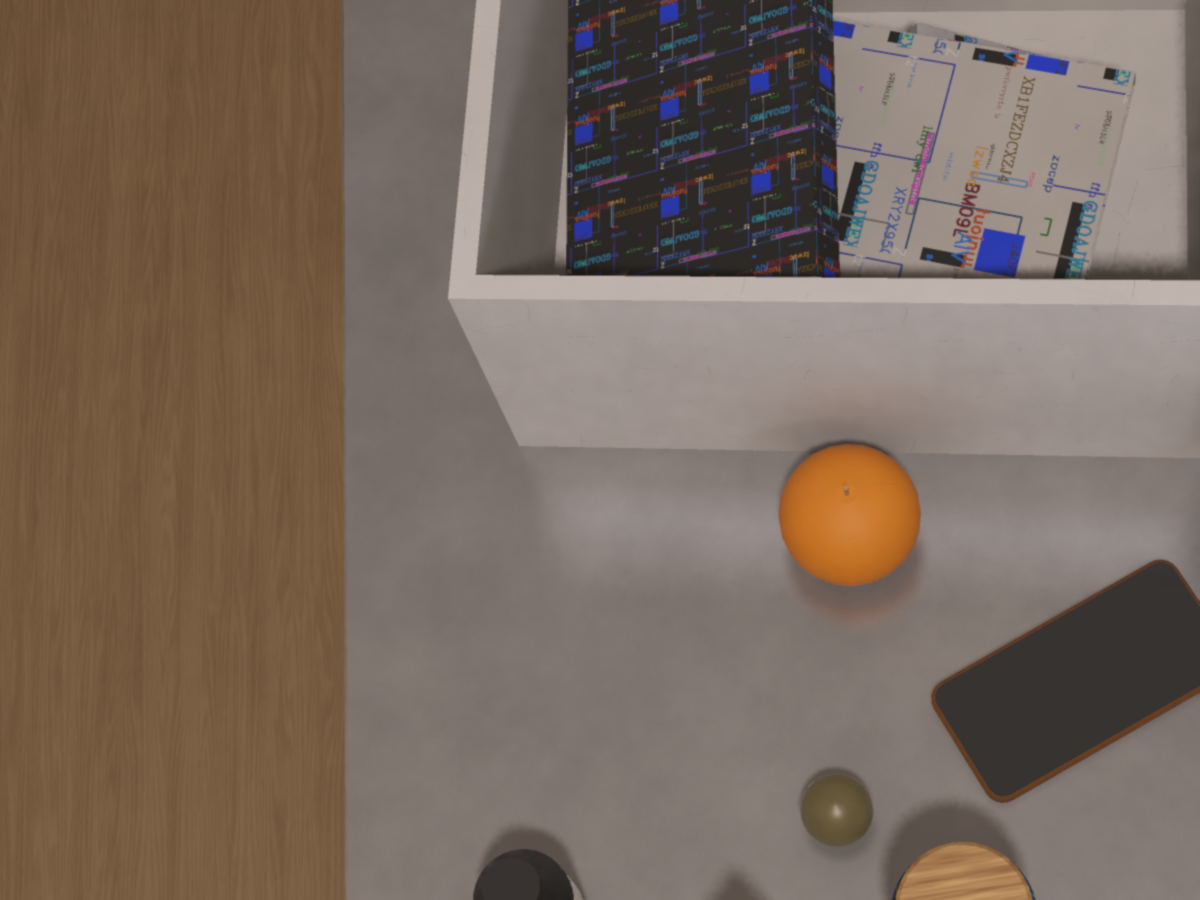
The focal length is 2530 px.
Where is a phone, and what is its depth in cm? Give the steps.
Position in the image: (1075, 682)
Edges: (1047, 621), (1115, 740)
Size in pixels = sqrt((1115 - 1047)^2 + (740 - 621)^2) = 137 px
Actual size: about 7.5 cm
Distance = focal length * actual size / size in pixels = 2530 * 7.5 / 137 = 138.5 cm
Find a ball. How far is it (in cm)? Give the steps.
Position in the image: (836, 810)
Edges: (800, 810), (873, 810)
Size in pixels = 873 - 800 = 73 px
Actual size: about 3.9 cm
Distance = focal length * actual size / size in pixels = 2530 * 3.9 / 73 = 135.2 cm
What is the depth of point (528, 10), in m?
1.426
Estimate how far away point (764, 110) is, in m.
1.356
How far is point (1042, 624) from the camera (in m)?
1.408
